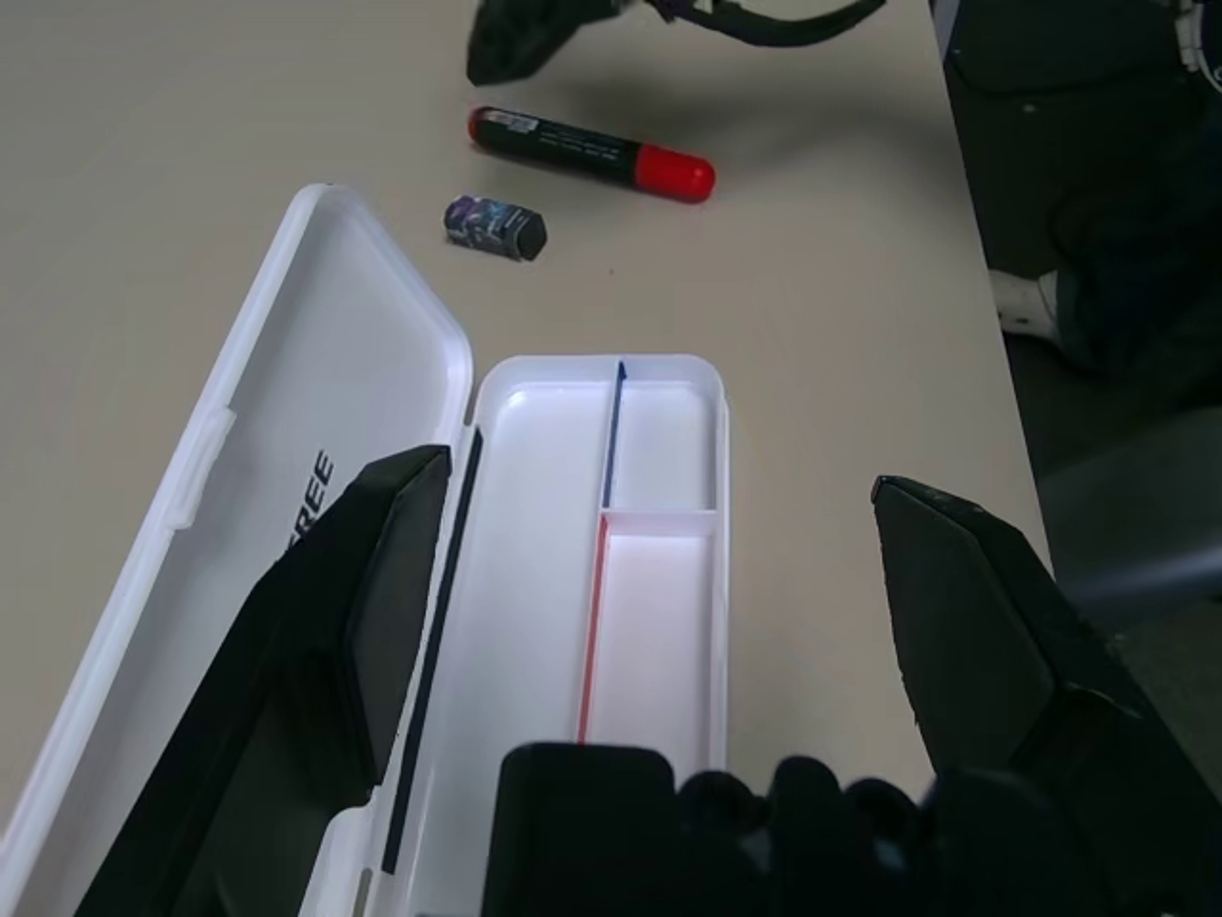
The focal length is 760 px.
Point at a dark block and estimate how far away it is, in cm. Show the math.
Pixel: (495, 230)
Opposite edges: (446, 215), (546, 240)
Size in the image = √((546 - 446)² + (240 - 215)²) = 103 px
True size ≈ 4.4 cm
Distance = focal length · true size / size in the image = 760 · 4.4 / 103 = 32.5 cm
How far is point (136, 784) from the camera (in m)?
0.14
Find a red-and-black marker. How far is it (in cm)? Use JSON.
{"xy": [590, 153], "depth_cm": 32.9}
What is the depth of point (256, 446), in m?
0.18
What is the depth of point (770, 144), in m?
0.33
